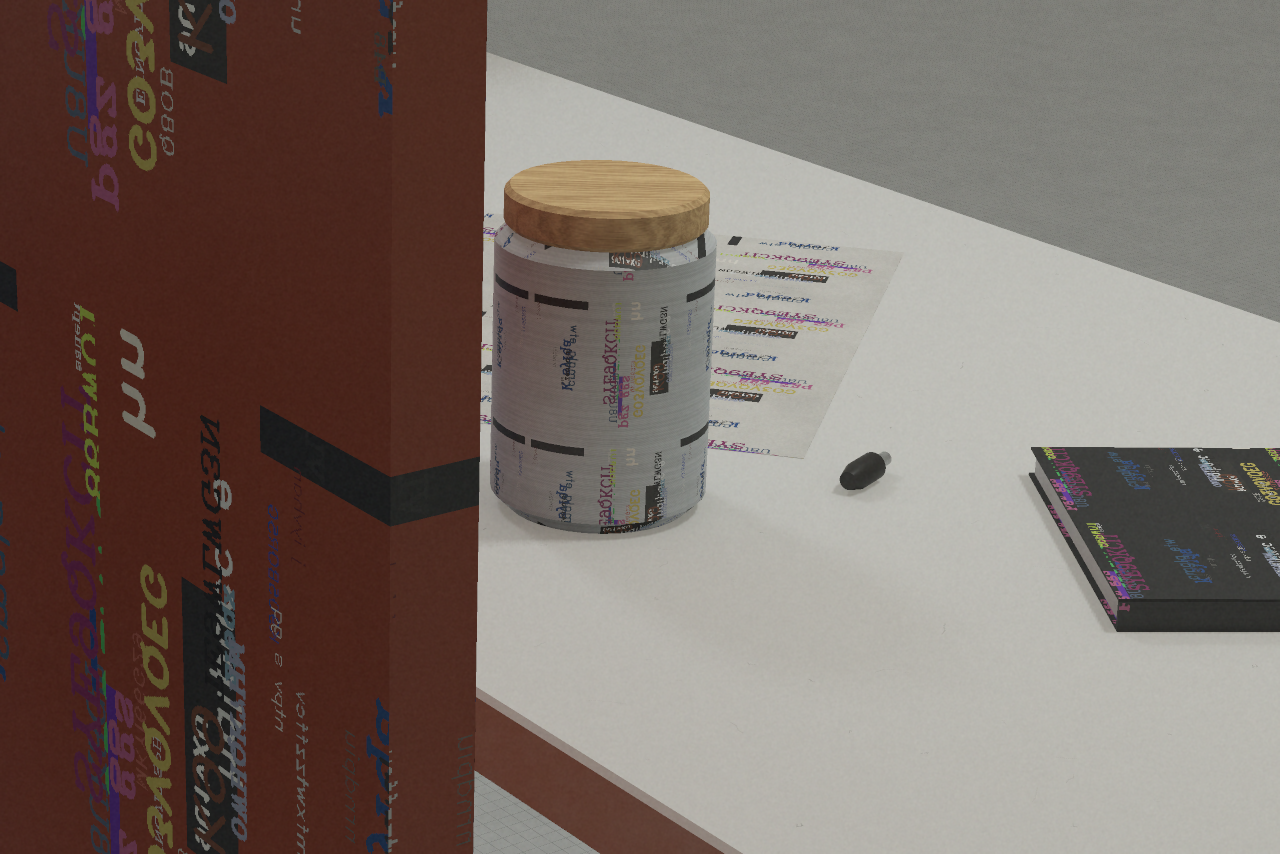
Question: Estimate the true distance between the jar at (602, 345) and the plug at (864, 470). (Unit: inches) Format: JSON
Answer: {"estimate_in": 5.2}

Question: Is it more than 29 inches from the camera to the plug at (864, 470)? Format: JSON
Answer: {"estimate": true}

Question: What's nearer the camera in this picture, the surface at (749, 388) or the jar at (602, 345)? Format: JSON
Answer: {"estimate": "jar at (602, 345)"}

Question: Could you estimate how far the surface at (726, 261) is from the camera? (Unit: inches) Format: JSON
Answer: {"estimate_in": 54.4}

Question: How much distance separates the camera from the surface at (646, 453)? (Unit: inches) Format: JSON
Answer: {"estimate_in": 41.0}

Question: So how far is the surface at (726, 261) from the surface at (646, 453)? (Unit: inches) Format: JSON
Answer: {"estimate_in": 14.0}

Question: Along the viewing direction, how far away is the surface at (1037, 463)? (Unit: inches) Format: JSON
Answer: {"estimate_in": 44.1}

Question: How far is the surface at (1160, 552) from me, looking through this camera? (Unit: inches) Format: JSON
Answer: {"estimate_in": 40.3}

